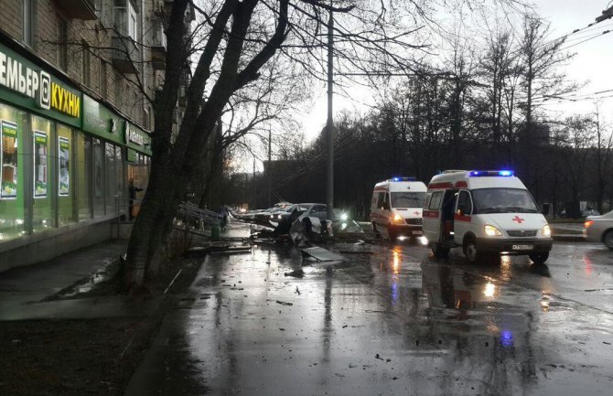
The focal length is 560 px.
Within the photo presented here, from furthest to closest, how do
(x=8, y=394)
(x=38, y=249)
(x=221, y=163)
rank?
1. (x=221, y=163)
2. (x=38, y=249)
3. (x=8, y=394)

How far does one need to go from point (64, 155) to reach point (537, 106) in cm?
2492

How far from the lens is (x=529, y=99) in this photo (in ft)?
99.7

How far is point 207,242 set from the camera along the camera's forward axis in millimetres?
20250

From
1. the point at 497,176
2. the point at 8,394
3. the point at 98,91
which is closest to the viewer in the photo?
the point at 8,394

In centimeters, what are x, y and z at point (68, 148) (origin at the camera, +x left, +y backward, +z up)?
(649, -1511, 134)

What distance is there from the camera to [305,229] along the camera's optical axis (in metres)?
20.7

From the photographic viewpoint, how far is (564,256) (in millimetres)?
16234

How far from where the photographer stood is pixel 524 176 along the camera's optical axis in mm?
33531

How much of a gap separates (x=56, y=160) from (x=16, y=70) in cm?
421

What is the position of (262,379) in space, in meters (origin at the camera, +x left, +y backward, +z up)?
(0.40, -5.06, -1.65)

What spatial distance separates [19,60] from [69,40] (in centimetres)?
619

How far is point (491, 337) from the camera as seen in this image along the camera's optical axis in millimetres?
6531

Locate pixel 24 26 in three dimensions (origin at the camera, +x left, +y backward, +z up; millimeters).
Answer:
(6624, -13031, 4015)

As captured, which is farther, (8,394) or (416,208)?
(416,208)

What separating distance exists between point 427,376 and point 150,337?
3.34 m

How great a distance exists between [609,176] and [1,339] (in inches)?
2747

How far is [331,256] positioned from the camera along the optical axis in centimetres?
1545

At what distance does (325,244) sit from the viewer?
67.1 feet

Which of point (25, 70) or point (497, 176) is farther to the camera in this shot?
point (497, 176)

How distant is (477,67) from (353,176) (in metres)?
30.5

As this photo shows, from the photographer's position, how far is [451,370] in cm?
529

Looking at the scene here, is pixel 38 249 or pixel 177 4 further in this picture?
pixel 38 249
